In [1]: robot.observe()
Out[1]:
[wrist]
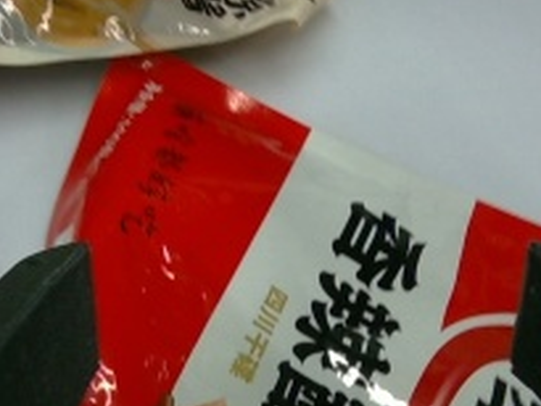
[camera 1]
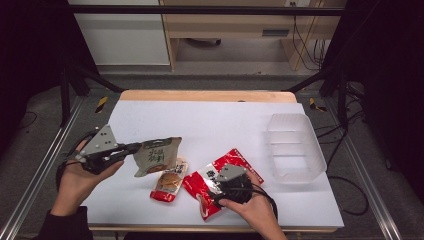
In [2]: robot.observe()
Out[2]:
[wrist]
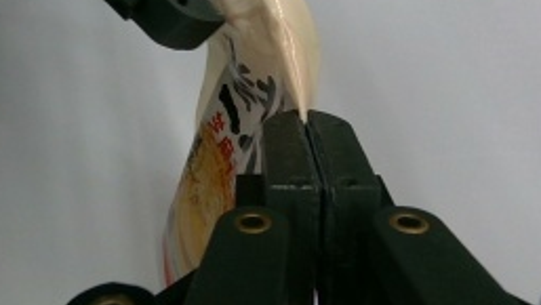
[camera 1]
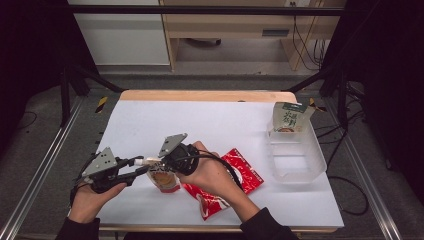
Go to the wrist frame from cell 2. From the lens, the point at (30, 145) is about 23.7 centimeters away.
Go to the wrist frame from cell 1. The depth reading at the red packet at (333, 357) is 14.5 centimeters.
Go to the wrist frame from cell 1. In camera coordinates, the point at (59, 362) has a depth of 7.8 centimeters.
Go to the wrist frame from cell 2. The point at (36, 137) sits 23.9 centimeters from the camera.
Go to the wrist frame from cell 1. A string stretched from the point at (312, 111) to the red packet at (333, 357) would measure 9.1 centimeters.
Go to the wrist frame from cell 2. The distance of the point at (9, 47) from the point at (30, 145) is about 6.8 centimeters.
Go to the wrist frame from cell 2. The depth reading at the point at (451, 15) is 32.5 centimeters.
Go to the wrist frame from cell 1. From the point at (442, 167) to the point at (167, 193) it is 9.7 centimeters.
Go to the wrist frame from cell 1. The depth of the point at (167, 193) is 14.8 centimeters.
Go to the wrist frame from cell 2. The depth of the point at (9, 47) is 26.0 centimeters.
